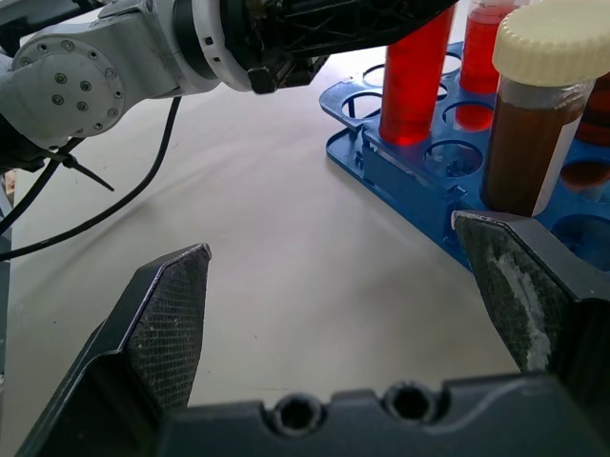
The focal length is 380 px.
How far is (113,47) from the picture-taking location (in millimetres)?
184

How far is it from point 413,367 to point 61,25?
23.4cm

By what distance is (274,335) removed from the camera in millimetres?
187

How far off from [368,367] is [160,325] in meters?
0.125

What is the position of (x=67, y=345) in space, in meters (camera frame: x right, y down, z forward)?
(-0.128, 0.064, 0.202)

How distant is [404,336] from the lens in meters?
0.180

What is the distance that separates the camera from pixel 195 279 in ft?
0.301

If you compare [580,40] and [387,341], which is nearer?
[580,40]

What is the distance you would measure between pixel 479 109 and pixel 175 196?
8.04 inches

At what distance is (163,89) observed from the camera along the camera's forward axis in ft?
0.674

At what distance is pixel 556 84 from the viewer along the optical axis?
114mm

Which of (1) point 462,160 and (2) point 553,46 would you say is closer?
(2) point 553,46

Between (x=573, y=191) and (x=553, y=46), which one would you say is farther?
(x=573, y=191)

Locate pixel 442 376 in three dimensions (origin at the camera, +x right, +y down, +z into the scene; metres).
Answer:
(0.063, 0.066, 0.166)

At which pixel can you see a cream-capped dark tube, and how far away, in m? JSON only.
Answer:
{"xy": [535, 114], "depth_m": 0.126}

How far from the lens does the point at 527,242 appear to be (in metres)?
0.071

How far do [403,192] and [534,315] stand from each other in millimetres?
148

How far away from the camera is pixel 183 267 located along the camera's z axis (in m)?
0.085
